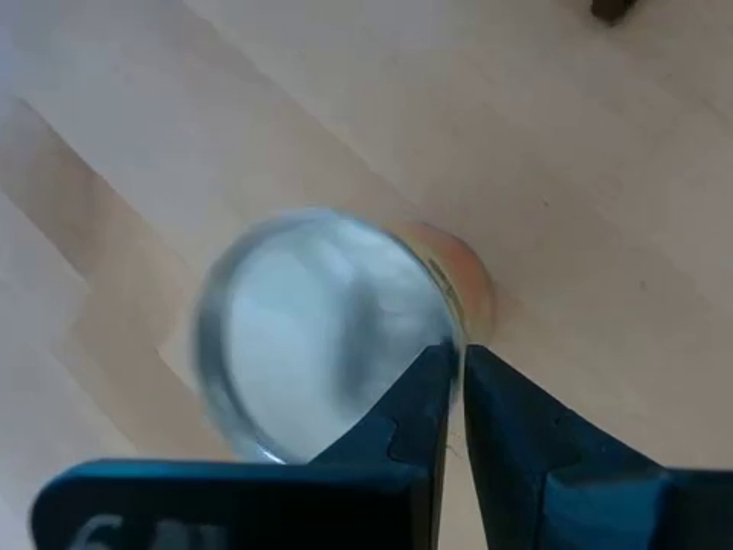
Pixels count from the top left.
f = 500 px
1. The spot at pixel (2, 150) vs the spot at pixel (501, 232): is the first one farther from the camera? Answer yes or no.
yes
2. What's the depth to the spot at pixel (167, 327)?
25.2 centimeters
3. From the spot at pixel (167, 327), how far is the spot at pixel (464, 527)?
16.9 centimeters
